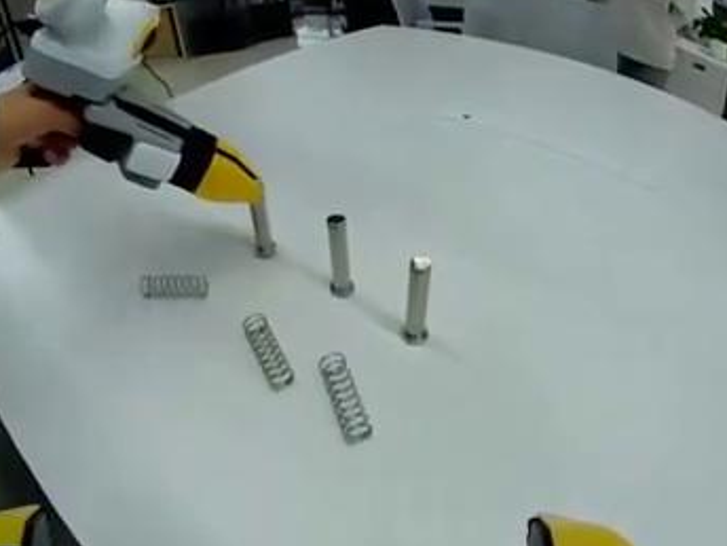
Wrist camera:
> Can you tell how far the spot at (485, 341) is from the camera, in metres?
0.275 metres
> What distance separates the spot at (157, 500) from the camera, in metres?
0.191 metres
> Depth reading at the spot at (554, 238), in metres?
0.360 metres
